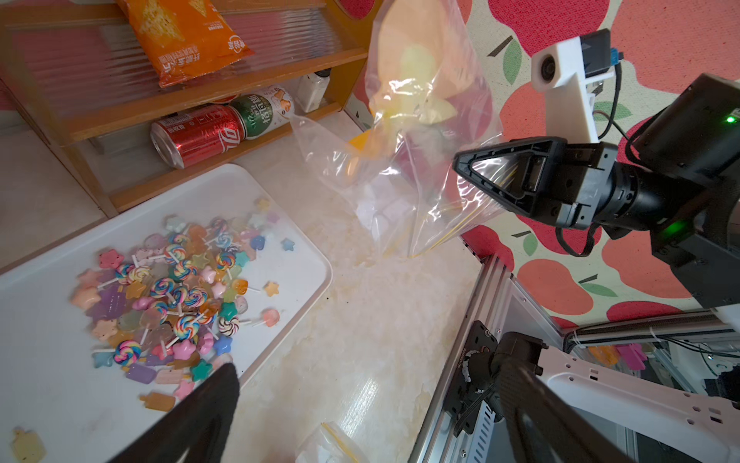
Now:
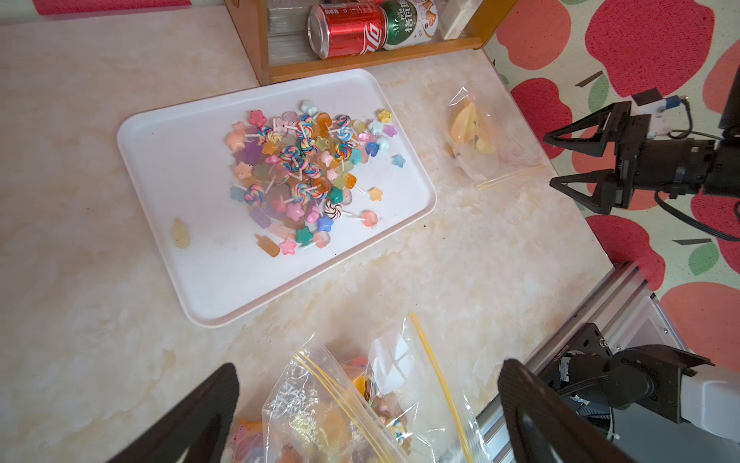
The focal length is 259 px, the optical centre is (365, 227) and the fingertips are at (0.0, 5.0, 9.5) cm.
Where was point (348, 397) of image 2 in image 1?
out of view
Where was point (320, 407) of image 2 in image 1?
out of view
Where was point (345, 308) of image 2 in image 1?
[265, 422]
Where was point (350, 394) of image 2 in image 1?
out of view
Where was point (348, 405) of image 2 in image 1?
out of view
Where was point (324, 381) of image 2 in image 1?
out of view
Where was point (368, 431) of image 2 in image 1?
out of view
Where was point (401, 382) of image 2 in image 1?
out of view
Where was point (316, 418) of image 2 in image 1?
out of view
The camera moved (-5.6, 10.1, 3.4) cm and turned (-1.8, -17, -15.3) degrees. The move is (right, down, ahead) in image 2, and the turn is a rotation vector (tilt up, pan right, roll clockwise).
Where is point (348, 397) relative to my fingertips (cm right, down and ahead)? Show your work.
In image 1: out of view, so can't triangulate
Depth by eye ≈ 22.7 cm
Right of the camera ≈ -1.4 cm
Down from the camera ≈ 14.0 cm
Offset = (right, down, depth) - fingertips = (-1.4, 14.0, 22.7) - (0.0, 5.0, 9.5) = (-1.4, 9.0, 13.2) cm
If I closed now, would that point be between the fingertips? no
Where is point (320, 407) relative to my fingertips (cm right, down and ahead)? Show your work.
In image 1: out of view, so can't triangulate
Depth by eye ≈ 23.0 cm
Right of the camera ≈ -4.0 cm
Down from the camera ≈ 15.0 cm
Offset = (right, down, depth) - fingertips = (-4.0, 15.0, 23.0) - (0.0, 5.0, 9.5) = (-4.0, 10.0, 13.5) cm
If I closed now, would that point be between the fingertips? no
